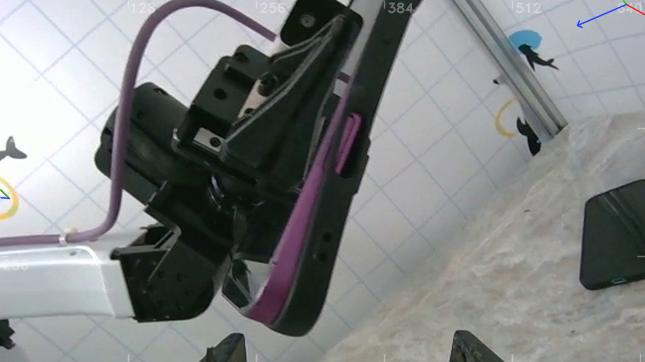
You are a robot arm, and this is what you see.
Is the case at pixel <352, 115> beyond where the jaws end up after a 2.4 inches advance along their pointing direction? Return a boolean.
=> False
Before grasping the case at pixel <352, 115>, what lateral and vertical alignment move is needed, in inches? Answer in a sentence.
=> Shift 0.0 inches to the right and 1.6 inches up.
